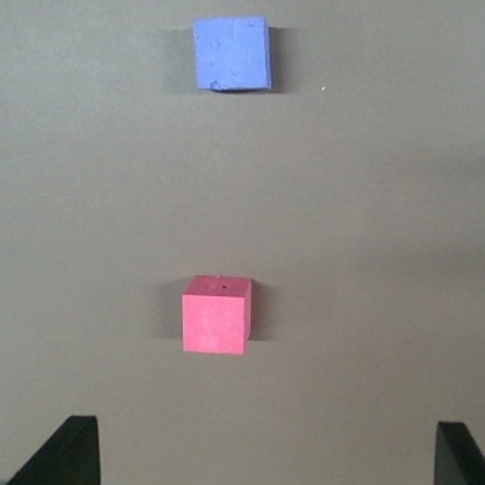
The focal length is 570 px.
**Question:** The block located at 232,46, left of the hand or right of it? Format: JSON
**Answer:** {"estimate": "left"}

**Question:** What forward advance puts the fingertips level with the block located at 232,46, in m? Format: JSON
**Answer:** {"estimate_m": 0.347}

